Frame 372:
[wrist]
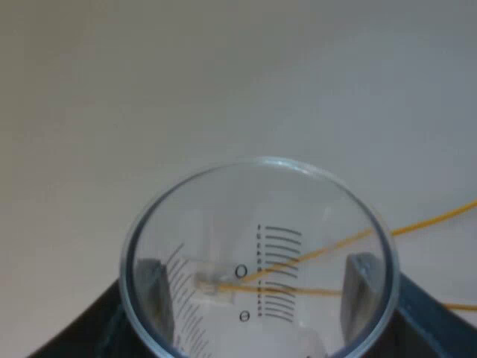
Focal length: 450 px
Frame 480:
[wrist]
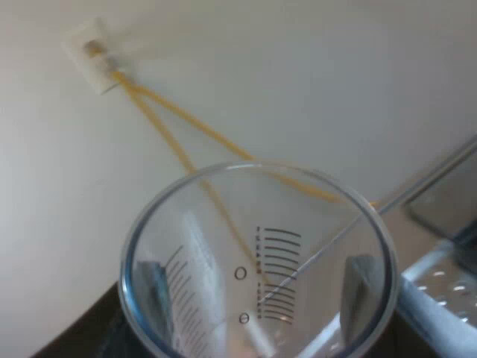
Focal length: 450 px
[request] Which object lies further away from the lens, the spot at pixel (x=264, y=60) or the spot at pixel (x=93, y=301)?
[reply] The spot at pixel (x=93, y=301)
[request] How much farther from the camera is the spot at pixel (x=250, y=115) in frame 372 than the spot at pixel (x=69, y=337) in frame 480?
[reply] 52.9 cm
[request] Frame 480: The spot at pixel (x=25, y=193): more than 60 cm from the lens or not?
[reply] Yep
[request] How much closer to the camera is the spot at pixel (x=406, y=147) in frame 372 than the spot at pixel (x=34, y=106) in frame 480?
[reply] 21.0 cm
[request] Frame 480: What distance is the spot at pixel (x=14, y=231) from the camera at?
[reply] Approx. 88.4 cm
